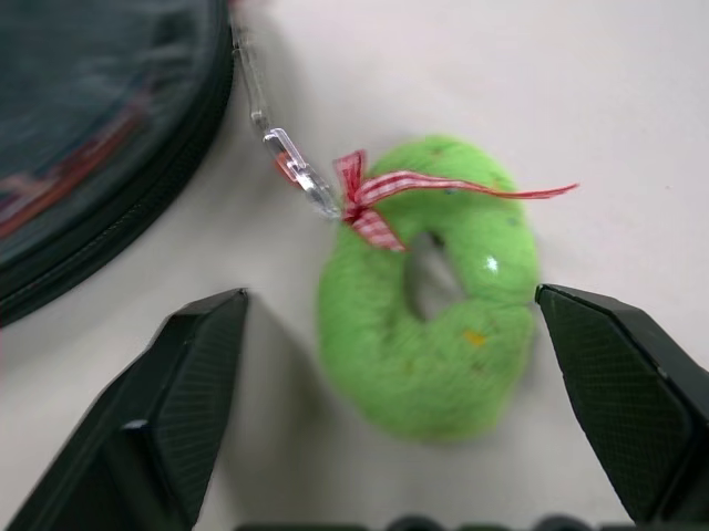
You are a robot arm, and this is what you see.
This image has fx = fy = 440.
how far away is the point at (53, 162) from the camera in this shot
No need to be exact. around 0.09 meters
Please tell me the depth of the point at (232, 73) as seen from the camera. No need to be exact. around 0.12 meters
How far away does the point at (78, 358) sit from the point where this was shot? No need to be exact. around 0.09 meters
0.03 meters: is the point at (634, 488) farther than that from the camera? yes
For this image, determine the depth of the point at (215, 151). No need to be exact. around 0.12 meters
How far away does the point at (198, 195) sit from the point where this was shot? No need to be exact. around 0.11 meters
